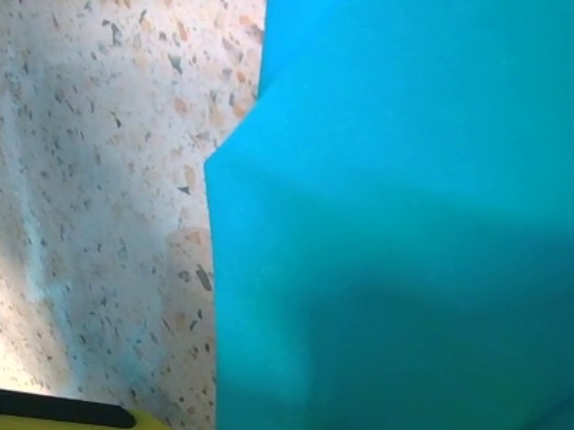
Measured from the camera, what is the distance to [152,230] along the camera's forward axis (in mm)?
110

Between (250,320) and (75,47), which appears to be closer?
(250,320)

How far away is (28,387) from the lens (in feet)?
0.632

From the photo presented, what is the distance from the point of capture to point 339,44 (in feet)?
0.220

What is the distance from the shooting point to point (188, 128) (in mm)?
94

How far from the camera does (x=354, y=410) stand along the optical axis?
80 millimetres

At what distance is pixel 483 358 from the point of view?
6.2cm

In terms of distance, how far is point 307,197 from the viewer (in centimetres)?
7.5

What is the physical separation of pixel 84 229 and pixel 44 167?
0.064 feet

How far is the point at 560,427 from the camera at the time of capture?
0.058m

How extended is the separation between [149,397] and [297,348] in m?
0.061

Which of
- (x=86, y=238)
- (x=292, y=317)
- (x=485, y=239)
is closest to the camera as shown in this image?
(x=485, y=239)

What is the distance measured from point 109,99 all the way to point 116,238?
29mm

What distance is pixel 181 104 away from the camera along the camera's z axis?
9.4 cm

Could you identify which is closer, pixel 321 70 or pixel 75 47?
pixel 321 70

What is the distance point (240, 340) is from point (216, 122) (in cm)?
3.6

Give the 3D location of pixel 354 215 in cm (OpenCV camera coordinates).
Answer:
(0.8, 0.0, 7.0)

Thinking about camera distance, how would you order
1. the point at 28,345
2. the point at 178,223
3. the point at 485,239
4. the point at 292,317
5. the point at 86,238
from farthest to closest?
the point at 28,345
the point at 86,238
the point at 178,223
the point at 292,317
the point at 485,239

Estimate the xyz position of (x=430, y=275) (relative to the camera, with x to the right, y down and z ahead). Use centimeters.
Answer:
(1.7, 0.7, 6.5)

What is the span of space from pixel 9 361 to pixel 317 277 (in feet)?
0.542

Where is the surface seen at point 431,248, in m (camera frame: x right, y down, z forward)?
(0.017, 0.004, 0.064)

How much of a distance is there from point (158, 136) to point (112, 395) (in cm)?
7.8

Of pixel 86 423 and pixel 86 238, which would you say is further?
pixel 86 238
